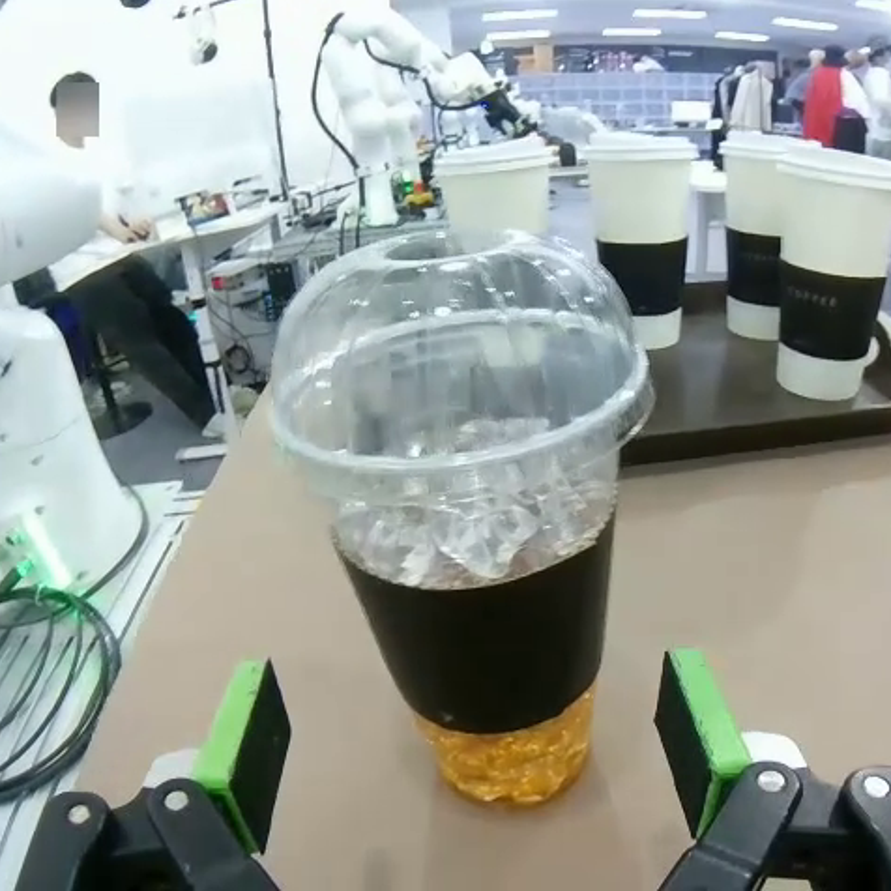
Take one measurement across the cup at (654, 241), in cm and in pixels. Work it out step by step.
True size: about 7.0 cm
Edges: (597, 236), (686, 245)
Apparent size = sqrt((686 - 597)^2 + (245 - 236)^2) = 89 px
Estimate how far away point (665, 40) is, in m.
5.133
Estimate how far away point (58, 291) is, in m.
2.090
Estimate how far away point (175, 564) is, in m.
0.342
